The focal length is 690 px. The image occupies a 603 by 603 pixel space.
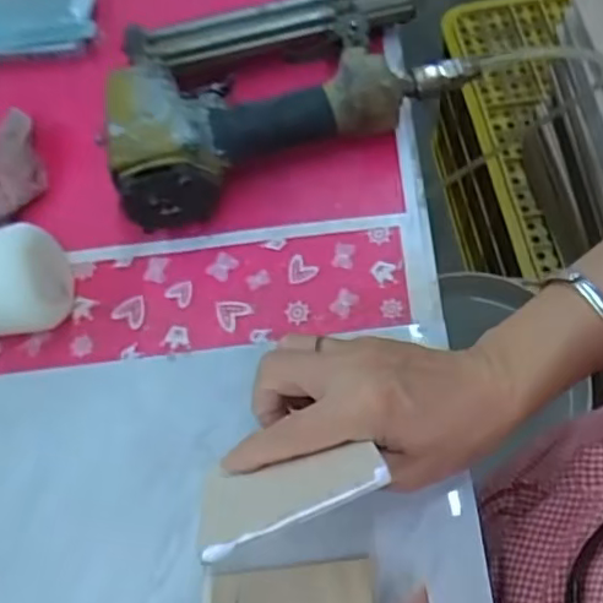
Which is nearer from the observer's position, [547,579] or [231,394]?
[547,579]

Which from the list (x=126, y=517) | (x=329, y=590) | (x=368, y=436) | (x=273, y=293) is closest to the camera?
(x=368, y=436)

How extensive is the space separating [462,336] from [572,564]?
1.511 feet

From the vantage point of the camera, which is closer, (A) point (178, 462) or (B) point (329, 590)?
(B) point (329, 590)

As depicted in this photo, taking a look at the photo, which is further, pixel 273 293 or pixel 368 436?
pixel 273 293

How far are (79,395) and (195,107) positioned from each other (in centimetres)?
19.9

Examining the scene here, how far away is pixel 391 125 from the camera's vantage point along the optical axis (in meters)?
0.478

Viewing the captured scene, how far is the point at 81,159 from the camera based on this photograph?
536 mm

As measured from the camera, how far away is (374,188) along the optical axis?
0.476 m

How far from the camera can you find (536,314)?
1.182 feet

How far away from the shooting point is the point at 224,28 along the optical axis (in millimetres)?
518

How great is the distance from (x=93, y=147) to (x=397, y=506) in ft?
1.117

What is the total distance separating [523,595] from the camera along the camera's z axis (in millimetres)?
380

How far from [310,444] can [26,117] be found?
0.352 m

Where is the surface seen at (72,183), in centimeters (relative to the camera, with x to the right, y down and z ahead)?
(-16.0, -8.5, 53.4)

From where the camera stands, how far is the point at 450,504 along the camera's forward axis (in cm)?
37.1

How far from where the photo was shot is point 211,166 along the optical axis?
464 millimetres

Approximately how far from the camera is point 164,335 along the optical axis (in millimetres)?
461

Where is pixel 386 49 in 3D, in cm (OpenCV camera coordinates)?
(6.9, -19.7, 54.2)

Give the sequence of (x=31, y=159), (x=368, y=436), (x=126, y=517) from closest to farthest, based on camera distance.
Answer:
(x=368, y=436) < (x=126, y=517) < (x=31, y=159)

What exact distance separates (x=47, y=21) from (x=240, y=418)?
369mm

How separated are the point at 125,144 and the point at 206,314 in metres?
0.116

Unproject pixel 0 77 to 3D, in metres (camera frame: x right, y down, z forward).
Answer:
(-0.225, -0.171, 0.577)
